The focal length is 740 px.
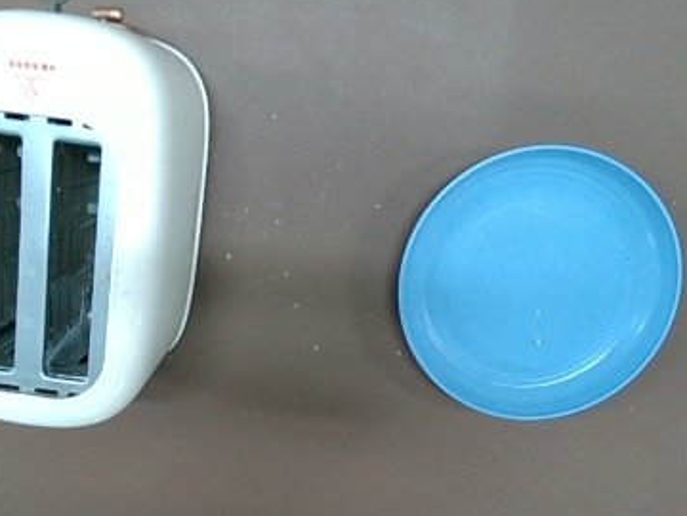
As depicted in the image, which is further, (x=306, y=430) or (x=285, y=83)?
(x=306, y=430)

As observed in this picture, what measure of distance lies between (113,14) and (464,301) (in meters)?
0.311

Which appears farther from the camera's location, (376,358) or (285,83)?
(376,358)

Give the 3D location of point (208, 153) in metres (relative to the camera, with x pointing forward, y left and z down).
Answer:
(0.533, 0.097, -0.074)

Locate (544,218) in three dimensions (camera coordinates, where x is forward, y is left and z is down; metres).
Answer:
(0.549, -0.142, -0.027)

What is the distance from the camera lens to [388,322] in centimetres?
56.1

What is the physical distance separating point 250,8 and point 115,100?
0.602ft

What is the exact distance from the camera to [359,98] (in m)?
0.532

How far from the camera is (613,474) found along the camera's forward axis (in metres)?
0.593

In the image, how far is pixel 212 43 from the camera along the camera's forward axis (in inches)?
20.45

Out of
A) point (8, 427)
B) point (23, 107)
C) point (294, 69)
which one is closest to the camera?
point (23, 107)

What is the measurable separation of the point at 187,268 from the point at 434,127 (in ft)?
0.654

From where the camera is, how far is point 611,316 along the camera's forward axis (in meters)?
0.564

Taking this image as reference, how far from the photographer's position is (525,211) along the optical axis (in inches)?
21.52

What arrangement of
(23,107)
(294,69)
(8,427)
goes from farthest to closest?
(8,427)
(294,69)
(23,107)

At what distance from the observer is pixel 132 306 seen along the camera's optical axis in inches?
15.19

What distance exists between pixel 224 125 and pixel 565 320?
0.288 meters

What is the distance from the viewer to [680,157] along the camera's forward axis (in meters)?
0.551

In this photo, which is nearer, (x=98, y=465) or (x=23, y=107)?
(x=23, y=107)

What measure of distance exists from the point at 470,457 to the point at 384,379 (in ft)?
0.312

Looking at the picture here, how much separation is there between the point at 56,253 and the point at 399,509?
13.77 inches

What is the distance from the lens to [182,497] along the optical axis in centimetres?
58.0

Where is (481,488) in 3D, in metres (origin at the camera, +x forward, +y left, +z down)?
(0.589, -0.109, 0.184)
